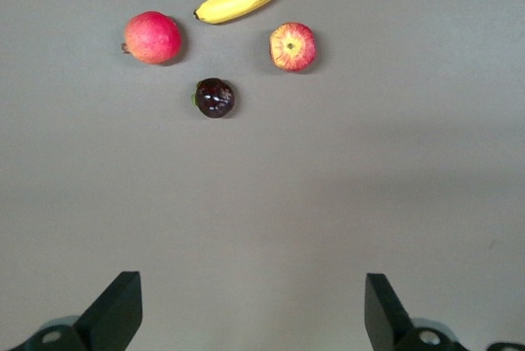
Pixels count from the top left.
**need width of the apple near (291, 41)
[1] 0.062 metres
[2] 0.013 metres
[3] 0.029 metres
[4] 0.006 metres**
1

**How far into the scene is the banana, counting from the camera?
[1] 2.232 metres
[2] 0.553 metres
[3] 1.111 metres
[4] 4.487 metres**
2

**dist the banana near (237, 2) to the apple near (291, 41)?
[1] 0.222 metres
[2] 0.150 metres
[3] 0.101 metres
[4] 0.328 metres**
3

